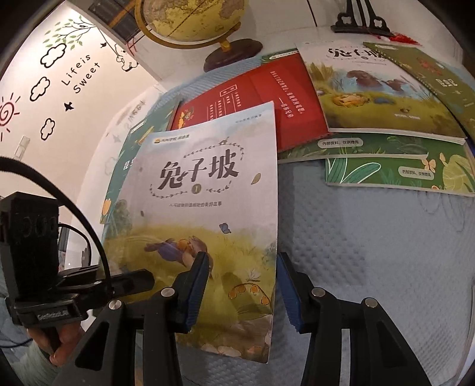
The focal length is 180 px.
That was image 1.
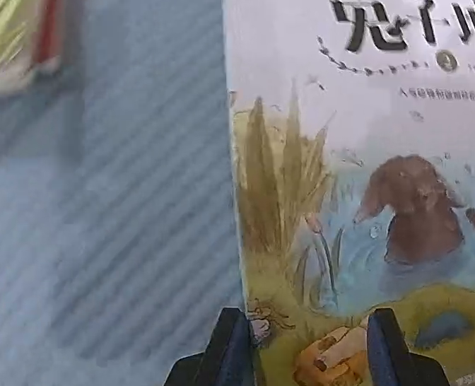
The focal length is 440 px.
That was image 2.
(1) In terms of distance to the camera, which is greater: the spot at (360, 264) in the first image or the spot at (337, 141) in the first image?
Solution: the spot at (337, 141) in the first image
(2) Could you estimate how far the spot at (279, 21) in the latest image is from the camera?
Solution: 5.6 in
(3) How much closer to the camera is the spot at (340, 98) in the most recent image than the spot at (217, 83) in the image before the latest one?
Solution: 4.4 in
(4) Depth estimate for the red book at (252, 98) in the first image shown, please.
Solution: 7.0 in
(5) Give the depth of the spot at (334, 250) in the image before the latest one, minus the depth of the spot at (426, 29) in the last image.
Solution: -1.4 in
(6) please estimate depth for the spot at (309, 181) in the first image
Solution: 5.3 in
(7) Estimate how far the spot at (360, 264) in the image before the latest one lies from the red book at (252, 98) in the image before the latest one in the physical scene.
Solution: 7.5 in
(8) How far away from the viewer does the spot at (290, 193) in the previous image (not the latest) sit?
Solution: 5.5 in
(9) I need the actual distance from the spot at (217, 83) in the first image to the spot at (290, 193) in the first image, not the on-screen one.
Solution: 8.9 in
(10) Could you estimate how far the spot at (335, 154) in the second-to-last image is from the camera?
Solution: 5.0 in
